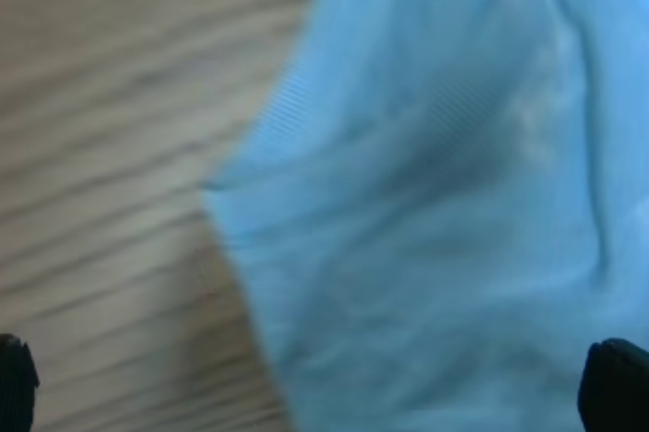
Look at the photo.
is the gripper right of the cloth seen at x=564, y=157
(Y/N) N
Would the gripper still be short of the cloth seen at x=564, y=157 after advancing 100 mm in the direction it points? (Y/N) N
